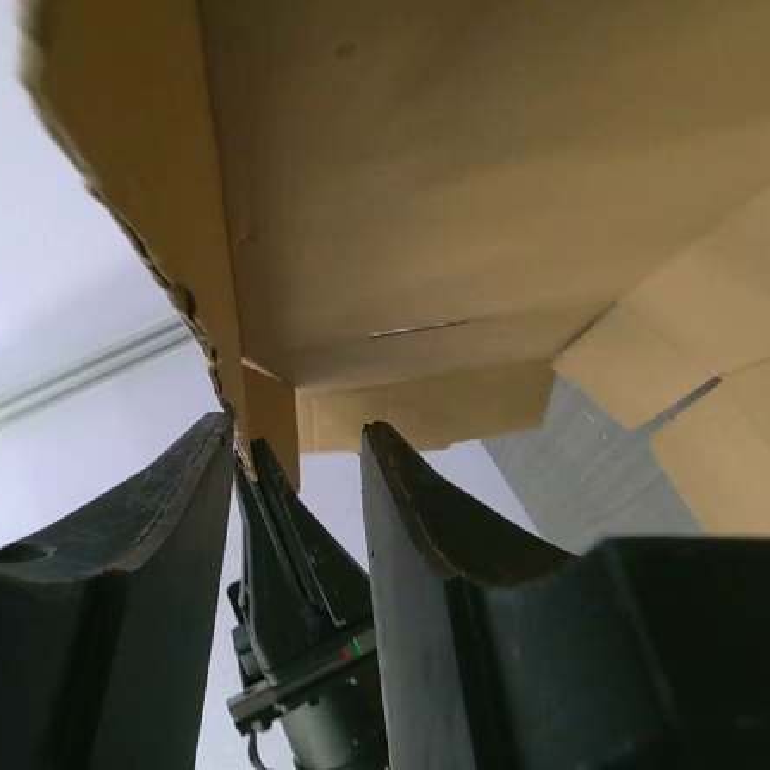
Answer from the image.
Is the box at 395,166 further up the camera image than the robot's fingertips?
Yes.

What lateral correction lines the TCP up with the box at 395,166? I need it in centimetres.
Something like 2.4 centimeters right.

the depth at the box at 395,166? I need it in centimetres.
Around 16.5 centimeters.

